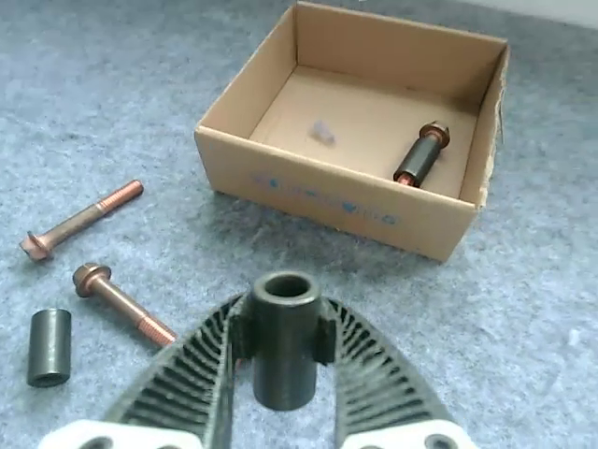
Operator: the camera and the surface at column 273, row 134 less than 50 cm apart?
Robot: Yes
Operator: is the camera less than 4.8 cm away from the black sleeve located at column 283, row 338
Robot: No
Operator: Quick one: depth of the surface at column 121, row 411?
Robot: ~7.6 cm
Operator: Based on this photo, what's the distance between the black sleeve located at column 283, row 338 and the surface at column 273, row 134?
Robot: ~21.7 cm
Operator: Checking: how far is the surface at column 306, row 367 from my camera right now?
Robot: ~11.3 cm
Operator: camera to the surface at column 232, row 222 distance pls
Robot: ~25.9 cm
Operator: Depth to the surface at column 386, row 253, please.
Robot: ~24.5 cm
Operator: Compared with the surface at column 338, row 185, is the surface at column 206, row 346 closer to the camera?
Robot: Yes
